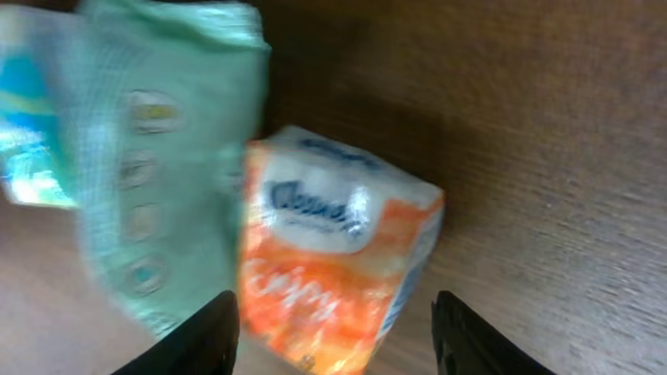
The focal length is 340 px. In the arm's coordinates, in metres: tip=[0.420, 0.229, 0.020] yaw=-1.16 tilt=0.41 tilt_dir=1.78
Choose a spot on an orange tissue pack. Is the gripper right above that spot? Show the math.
Orange tissue pack: pixel (336, 245)
Spot straight below the gripper: (331, 307)
Offset right in the picture ≈ 0.001 m
Offset up in the picture ≈ 0.019 m
Picture right, in the arm's axes = (cos(yaw), sin(yaw)) = (cos(-1.16), sin(-1.16)) = (0.399, -0.917)
Picture up, in the arm's axes = (-sin(yaw), cos(yaw)) = (0.917, 0.399)
Move = offset right × picture right + offset up × picture up = 0.001 × (0.399, -0.917) + 0.019 × (0.917, 0.399) = (0.018, 0.007) m
New position = tip + move = (0.420, 0.229) + (0.018, 0.007) = (0.438, 0.236) m
Length of the move = √(0.018² + 0.007²) = 0.019 m
Lined up (within 0.02 m)? 0.019 < 0.02, so yes
